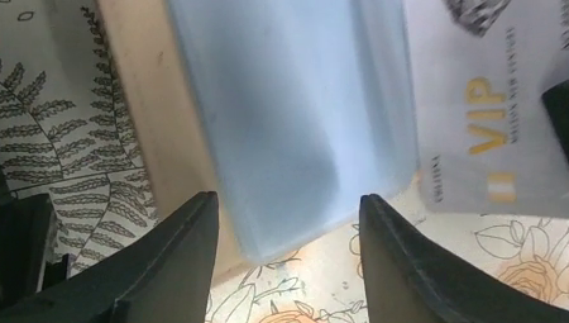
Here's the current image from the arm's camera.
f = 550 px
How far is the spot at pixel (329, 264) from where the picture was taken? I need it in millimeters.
196 millimeters.
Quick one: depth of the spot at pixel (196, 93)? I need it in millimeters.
153 millimeters.
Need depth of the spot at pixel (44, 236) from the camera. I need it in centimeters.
12.8 centimeters.
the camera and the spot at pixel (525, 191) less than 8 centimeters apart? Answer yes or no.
No.
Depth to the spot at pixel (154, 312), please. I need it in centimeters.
8.5 centimeters.
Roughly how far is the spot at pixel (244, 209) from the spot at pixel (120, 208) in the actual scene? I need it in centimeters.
3.8 centimeters.
